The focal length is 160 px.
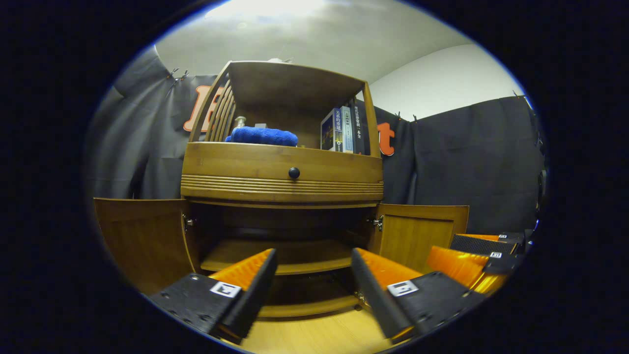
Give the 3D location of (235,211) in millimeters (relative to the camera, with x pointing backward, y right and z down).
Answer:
(-593, -334, 162)

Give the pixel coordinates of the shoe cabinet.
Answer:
[283, 169]

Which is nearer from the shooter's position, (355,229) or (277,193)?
(277,193)

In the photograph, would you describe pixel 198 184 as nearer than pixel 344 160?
Yes

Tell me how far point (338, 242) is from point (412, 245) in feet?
1.179

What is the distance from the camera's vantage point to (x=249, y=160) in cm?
33.0

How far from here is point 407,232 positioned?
30.2 centimetres

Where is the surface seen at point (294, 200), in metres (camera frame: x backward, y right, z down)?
(-0.352, -0.045, 0.059)

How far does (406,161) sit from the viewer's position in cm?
99.5

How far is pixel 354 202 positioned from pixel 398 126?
957 mm

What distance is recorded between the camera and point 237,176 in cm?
32.0

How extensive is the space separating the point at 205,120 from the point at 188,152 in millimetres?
494

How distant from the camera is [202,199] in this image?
0.293 meters

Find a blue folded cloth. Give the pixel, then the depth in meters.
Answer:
(263,135), 0.379 meters

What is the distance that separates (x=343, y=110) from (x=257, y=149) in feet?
1.389

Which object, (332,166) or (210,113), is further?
(210,113)

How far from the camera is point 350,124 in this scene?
0.568 meters

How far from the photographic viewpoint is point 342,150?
542 millimetres

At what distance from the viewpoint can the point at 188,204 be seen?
293 millimetres
